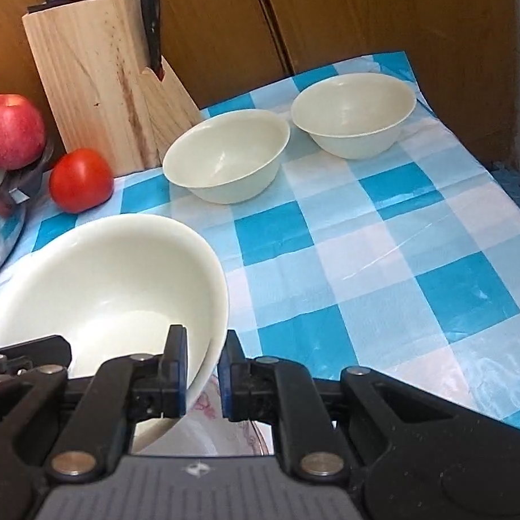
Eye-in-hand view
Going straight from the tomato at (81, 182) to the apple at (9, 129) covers 0.095 m.
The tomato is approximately 0.070 m in width.
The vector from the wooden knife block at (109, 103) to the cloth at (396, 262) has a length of 0.315 m.
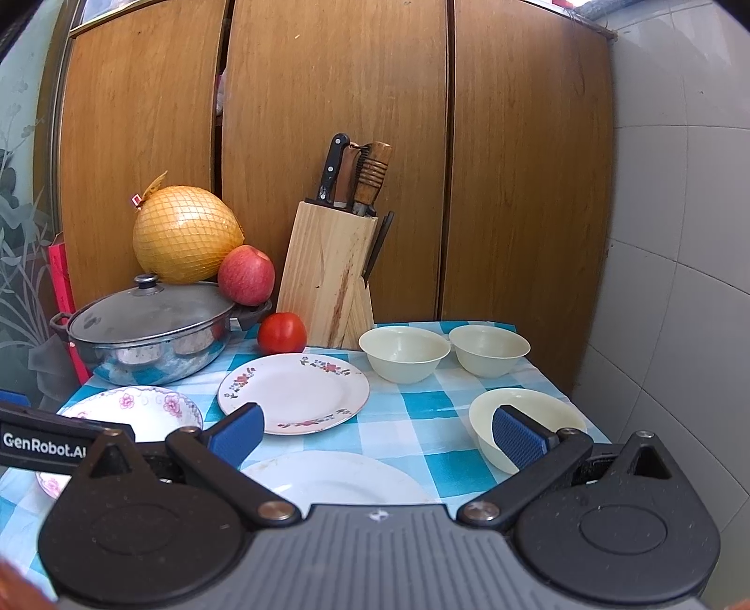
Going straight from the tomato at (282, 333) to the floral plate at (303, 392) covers 0.101 m.
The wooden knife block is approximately 0.118 m in width.
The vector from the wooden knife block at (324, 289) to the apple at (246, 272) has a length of 0.118 m.
